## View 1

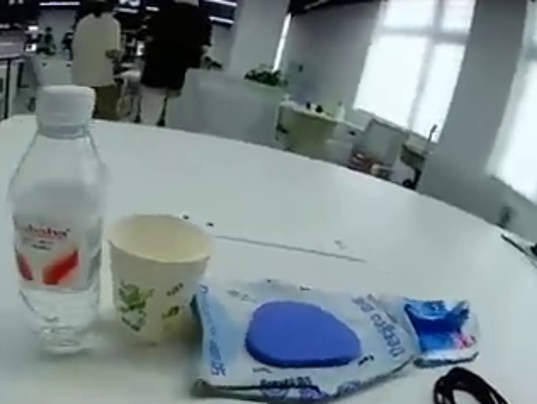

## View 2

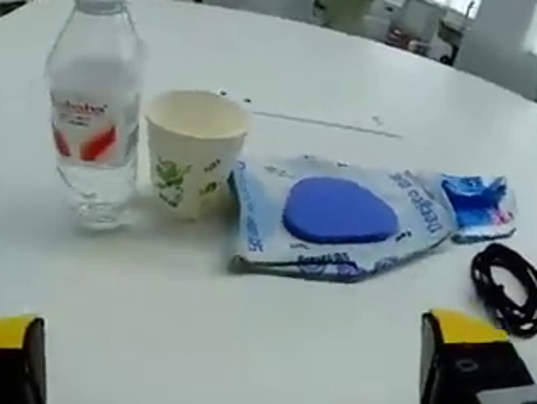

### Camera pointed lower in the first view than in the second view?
no

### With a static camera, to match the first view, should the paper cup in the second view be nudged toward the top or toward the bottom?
toward the bottom

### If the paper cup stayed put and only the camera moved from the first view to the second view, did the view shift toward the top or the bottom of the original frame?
the bottom

